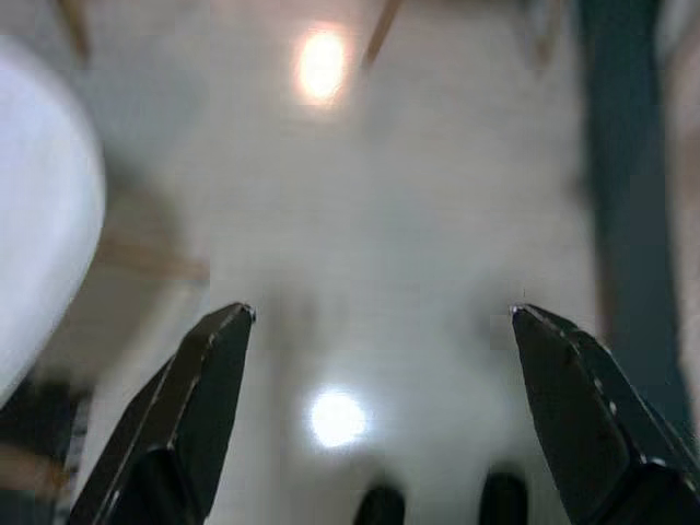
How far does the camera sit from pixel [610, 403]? About 7.3 centimeters
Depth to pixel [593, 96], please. About 86.9 centimeters
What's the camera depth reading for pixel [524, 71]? About 85.8 centimeters
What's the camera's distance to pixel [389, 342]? About 78.6 centimeters
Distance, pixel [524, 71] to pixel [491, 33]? About 10.4 centimeters
